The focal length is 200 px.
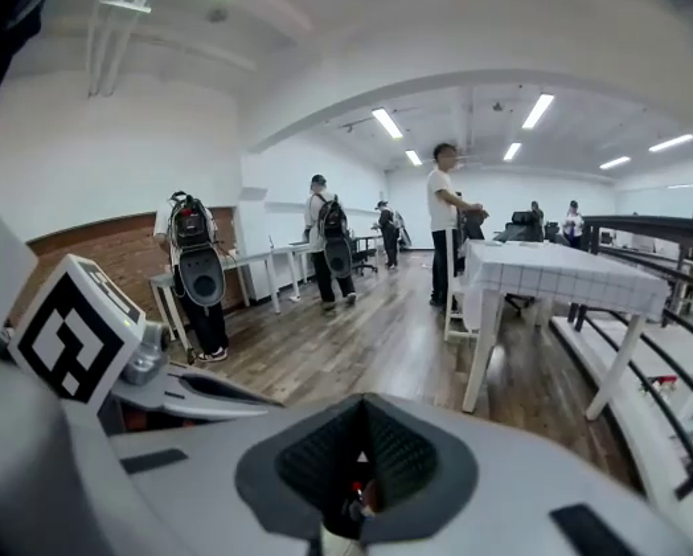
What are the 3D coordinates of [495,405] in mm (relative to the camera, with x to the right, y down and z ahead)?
(759, 654, 748)

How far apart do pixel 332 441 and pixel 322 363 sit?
1402 mm

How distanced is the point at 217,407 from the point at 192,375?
0.154ft

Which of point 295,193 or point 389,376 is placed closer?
point 389,376

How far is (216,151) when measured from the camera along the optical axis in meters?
2.107

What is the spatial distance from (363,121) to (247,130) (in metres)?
2.230

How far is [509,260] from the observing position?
59.9cm

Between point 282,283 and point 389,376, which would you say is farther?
point 282,283

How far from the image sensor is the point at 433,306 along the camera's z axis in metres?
2.095

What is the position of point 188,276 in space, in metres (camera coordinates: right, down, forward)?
(-1.128, -0.030, 1.250)

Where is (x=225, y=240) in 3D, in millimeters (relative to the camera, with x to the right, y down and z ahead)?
(-1621, -518, 2496)

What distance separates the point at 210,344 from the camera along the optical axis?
147.4cm

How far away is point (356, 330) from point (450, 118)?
4.868 meters

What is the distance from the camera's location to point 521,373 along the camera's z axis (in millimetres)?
898

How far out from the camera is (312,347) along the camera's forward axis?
1.582 metres

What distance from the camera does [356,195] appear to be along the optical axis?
5.033 m

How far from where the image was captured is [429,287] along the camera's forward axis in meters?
2.764

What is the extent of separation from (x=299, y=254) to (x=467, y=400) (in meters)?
3.351

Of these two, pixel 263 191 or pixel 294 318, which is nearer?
pixel 294 318

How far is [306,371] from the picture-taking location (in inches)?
50.79

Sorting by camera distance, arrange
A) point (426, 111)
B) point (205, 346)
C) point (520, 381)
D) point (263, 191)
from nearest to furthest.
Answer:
1. point (520, 381)
2. point (205, 346)
3. point (263, 191)
4. point (426, 111)

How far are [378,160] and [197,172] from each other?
5170mm

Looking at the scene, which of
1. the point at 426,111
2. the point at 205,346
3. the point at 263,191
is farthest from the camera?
the point at 426,111
